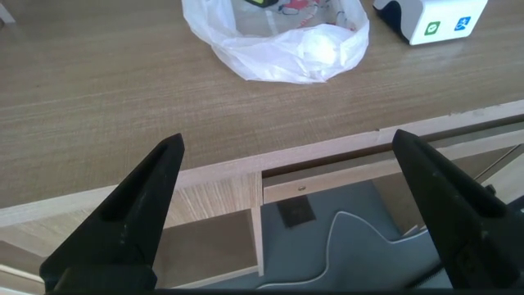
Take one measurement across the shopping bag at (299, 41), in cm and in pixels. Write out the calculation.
Actual span ≈ 18.2 cm
Edges: (204, 41), (368, 41)
Span in the image = 368 − 204 = 164 px
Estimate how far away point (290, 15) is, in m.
0.404
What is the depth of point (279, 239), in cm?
93.1
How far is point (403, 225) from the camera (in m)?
0.910
